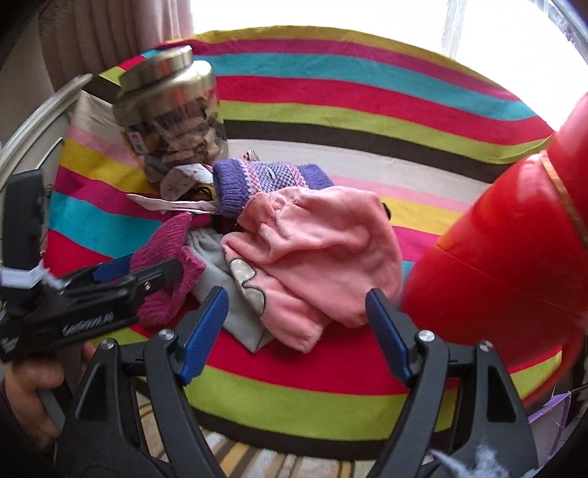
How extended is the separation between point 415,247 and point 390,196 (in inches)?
2.92

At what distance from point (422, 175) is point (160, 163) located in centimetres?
35.2

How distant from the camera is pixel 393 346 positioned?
76 millimetres

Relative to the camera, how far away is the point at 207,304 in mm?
99

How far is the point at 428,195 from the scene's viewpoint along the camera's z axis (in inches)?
10.49

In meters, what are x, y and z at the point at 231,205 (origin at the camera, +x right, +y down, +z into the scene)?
(-0.058, -0.022, 0.193)

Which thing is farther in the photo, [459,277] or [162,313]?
[162,313]

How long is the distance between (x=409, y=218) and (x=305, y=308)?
0.167 metres

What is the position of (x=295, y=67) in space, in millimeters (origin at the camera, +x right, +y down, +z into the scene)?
(-3, -307, 350)

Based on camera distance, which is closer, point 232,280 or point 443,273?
point 443,273

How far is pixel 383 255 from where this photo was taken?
0.539ft

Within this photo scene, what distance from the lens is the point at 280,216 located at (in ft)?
0.598

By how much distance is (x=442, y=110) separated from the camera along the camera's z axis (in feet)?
1.038

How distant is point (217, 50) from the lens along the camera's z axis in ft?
1.179

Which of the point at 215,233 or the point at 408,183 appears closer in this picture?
the point at 215,233

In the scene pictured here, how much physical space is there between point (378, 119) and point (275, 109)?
175 mm

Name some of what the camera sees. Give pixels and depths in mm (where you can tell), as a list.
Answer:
- pink fleece hat [315,250]: 171 mm
- clear jar [176,132]
- red plastic container [515,250]

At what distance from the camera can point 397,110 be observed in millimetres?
329
